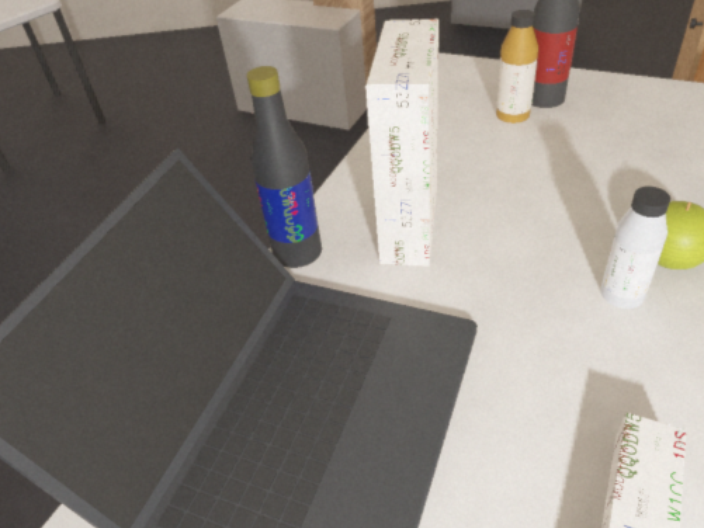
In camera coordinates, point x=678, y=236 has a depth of 61.6 cm.
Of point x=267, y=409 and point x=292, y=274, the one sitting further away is point x=292, y=274.
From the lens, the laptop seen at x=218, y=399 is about 57.2 cm away.
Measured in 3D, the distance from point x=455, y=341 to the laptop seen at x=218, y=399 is 23.4 cm.
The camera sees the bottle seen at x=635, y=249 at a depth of 57.4 cm.
